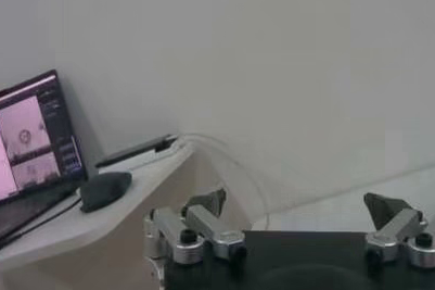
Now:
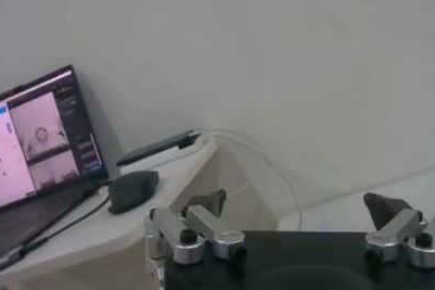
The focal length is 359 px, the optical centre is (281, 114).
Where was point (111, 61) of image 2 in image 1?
[93, 66]
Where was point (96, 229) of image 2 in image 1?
[67, 226]
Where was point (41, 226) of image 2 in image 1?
[18, 223]
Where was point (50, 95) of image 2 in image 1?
[34, 98]
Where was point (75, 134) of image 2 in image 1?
[57, 136]
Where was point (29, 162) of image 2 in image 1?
[12, 163]
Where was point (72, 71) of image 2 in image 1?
[55, 75]
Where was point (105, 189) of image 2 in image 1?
[80, 189]
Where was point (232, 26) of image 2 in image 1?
[209, 35]
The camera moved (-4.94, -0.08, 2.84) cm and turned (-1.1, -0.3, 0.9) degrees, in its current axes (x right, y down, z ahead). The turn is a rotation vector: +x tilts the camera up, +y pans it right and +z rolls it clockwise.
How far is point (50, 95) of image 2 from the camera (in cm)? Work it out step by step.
Same point in image 1: (34, 98)
Lens distortion: small
Without the rotation = (34, 98) rotated by (1.1, 0.3, -0.9) degrees = (36, 95)
Parallax in x = 36 − 50 = -14 px
Pixels from centre = 36 − 281 = -245 px
Depth = (focal length × move right − pixels from centre × move ahead) / parallax = (359 × (-4.94) − (-245) × 2.84) / (-14) = (-1773.46 − (-695.8)) / (-14) = -1077.66 / (-14) = 77.0 cm
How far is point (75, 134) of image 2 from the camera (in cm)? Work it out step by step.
Same point in image 1: (57, 136)
Lens distortion: small
Without the rotation = (57, 136) rotated by (1.1, 0.3, -0.9) degrees = (60, 133)
Parallax in x = 60 − 75 = -15 px
Pixels from centre = 60 − 281 = -221 px
Depth = (focal length × move right − pixels from centre × move ahead) / parallax = (359 × (-4.94) − (-221) × 2.84) / (-15) = (-1773.46 − (-627.64)) / (-15) = -1145.82 / (-15) = 76.4 cm
